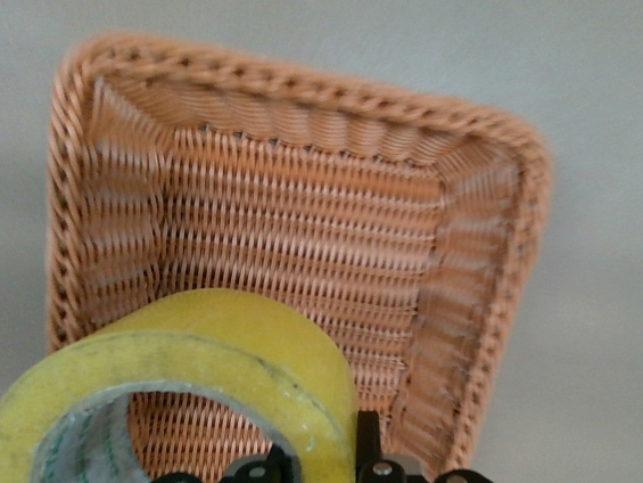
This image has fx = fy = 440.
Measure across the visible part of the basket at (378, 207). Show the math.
Real span ~ 24.4 cm
Edge pixels: (49, 161), (515, 310)
Apparent span = sqrt((515 - 49)**2 + (310 - 161)**2) = 489 px
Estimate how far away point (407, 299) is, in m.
0.297
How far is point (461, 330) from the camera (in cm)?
26.6
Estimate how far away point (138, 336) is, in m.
0.111
